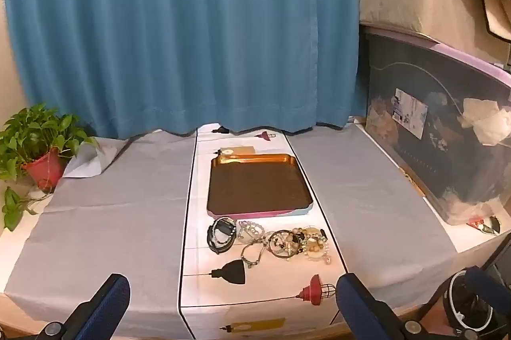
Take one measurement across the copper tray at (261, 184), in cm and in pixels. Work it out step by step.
Actual size: about 26.2 cm
Edges: (209, 186), (306, 184)
Size in the image = sqrt((306 - 209)^2 + (186 - 184)^2) = 97 px
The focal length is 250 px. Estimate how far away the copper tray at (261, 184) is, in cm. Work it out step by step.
Distance = focal length * actual size / size in the image = 250 * 26.2 / 97 = 67.5 cm
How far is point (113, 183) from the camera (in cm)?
70.4
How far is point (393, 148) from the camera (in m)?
0.704
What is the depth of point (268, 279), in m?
0.439
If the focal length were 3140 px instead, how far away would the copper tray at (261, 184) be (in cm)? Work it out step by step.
Distance = focal length * actual size / size in the image = 3140 * 26.2 / 97 = 848.1 cm
